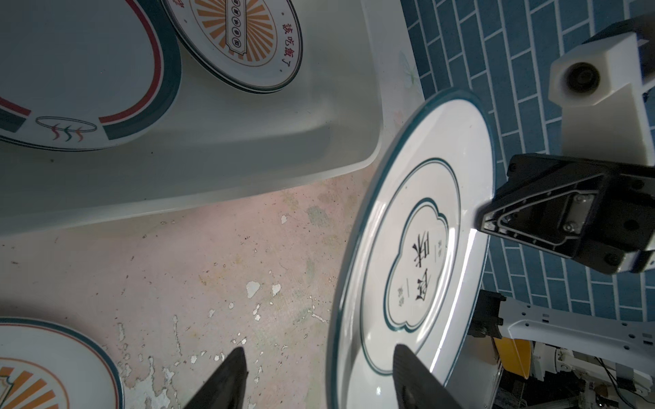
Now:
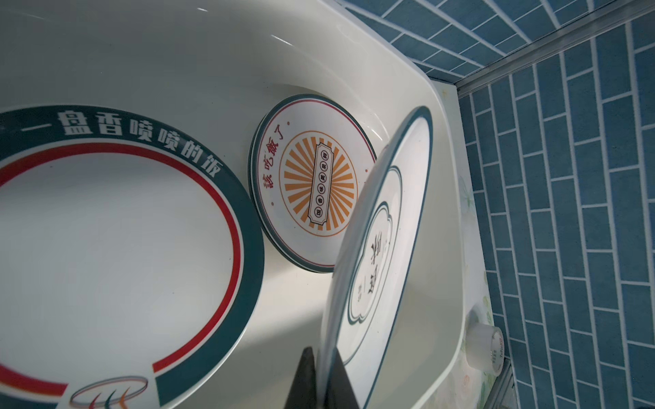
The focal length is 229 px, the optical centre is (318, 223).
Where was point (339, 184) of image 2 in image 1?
[256, 22]
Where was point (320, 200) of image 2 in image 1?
[237, 32]
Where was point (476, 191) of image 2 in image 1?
[423, 73]
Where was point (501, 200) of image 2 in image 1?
[446, 76]
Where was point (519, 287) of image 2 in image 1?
hidden
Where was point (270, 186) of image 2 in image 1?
[181, 5]
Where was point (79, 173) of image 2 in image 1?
out of view
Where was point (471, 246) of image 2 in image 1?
hidden
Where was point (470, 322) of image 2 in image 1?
hidden
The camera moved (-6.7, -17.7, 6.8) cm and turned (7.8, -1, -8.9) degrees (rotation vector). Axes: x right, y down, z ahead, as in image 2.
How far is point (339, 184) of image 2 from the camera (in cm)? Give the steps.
In image 1: (256, 22)
Lens distortion: small, but non-square pixels can throw off triangulation
Depth by eye ≈ 27.5 cm
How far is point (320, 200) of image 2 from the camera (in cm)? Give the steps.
In image 1: (237, 32)
Lens distortion: small, but non-square pixels can throw off triangulation
Depth by eye ≈ 25.7 cm
